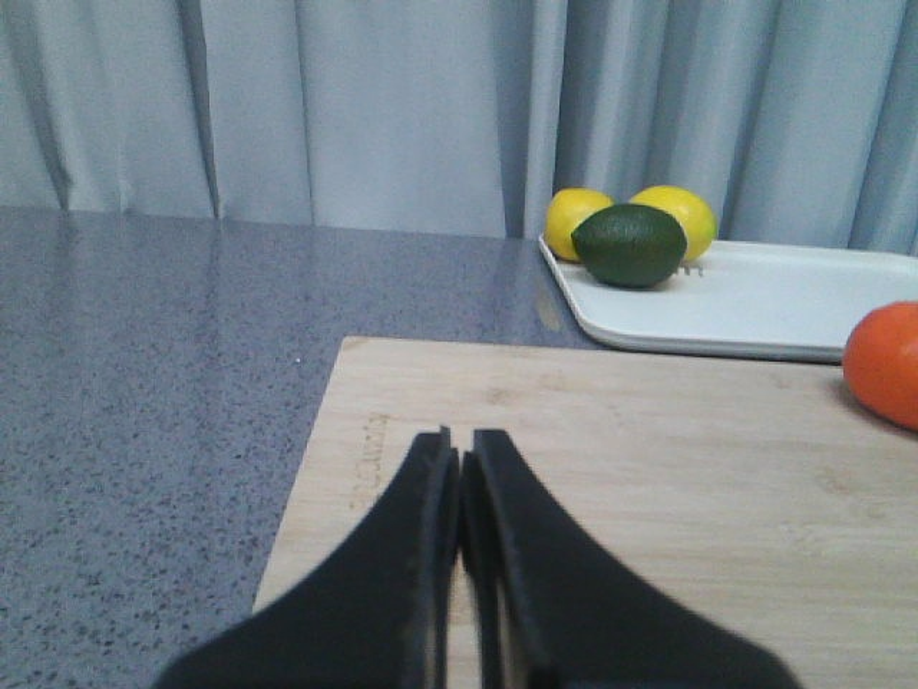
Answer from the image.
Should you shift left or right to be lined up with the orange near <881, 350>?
right
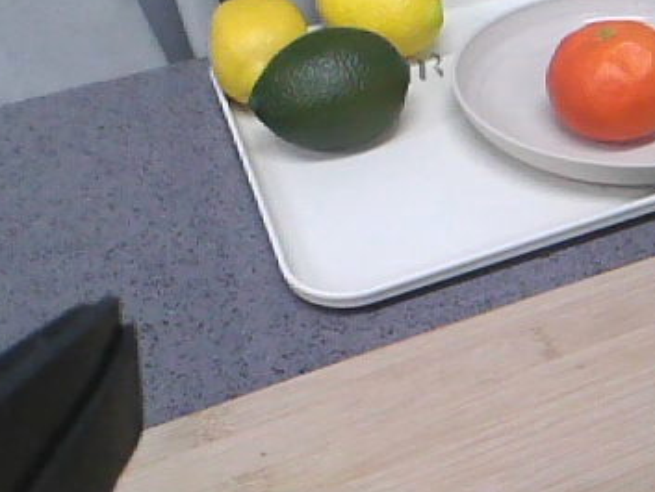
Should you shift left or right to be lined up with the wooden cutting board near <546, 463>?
right
